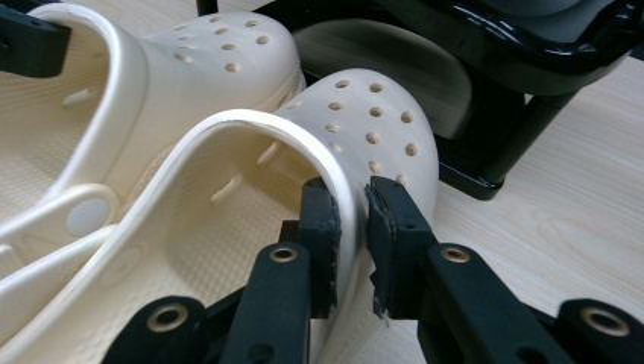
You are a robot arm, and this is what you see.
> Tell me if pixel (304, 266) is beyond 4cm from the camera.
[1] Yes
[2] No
1
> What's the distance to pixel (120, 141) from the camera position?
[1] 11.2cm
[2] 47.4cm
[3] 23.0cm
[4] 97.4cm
1
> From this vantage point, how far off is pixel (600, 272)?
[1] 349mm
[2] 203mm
2
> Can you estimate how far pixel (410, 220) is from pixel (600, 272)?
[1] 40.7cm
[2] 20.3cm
2
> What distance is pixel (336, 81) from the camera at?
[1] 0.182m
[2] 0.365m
1
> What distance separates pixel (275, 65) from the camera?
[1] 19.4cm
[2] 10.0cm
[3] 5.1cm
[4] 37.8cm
1
